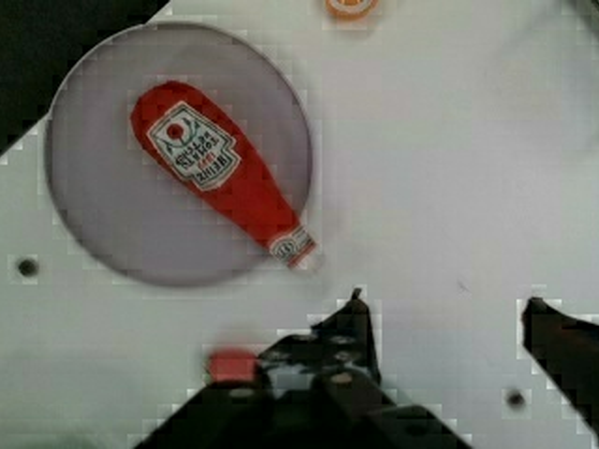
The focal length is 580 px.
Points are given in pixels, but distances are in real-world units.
The spot at <231, 388> lies at a distance from the spot at <8, 405> of about 540 mm.
The spot at <14, 414> sits 559 mm from the camera.
Seen from the camera, the spot at <111, 391> lies at a depth of 552 mm.
Seen from the camera, the spot at <231, 388> lies at a depth of 106 mm.
distance from the spot at <111, 391> to the spot at <14, 414> is roughly 93 mm
The range from the camera to the spot at <405, 159> is 536 mm.
